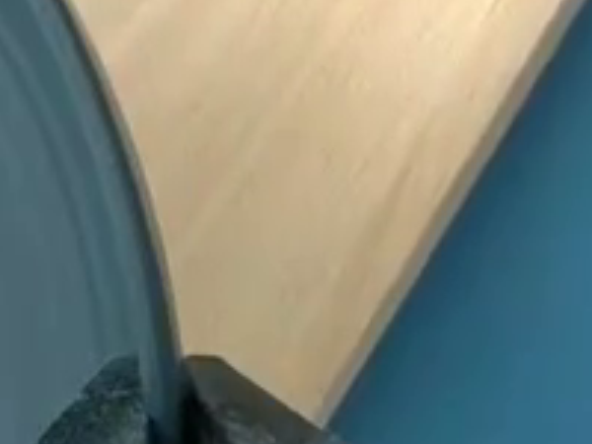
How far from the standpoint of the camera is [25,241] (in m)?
0.12

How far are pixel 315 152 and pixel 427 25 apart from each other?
0.096ft

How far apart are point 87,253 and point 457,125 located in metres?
0.08

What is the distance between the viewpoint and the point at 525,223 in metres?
0.21

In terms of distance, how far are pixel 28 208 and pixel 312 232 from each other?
71 mm

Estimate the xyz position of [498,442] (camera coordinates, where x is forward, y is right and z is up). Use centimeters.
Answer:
(20.8, 4.0, -4.5)

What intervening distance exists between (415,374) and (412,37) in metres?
0.08

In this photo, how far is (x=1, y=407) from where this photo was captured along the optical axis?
0.406 ft

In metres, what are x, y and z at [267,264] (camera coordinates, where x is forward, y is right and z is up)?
(0.182, -0.006, -0.008)

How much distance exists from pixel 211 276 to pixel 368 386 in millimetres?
53

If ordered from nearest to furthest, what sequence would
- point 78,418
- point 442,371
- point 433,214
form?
point 78,418
point 433,214
point 442,371

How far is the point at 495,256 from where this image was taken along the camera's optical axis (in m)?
0.21

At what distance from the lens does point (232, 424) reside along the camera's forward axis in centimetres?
8.3

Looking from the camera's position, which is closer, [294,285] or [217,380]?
[217,380]

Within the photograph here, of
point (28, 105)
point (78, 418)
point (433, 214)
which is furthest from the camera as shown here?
point (433, 214)

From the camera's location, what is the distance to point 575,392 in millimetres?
205

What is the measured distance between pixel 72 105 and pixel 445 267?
0.13m

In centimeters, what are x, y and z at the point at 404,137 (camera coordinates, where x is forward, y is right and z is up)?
(17.4, 1.8, 1.5)

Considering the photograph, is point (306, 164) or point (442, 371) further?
point (442, 371)

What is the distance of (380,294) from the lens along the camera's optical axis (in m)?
0.17

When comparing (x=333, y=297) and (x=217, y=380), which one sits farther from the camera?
(x=333, y=297)

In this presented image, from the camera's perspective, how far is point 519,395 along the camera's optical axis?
0.683ft

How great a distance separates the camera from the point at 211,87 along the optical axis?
191 millimetres
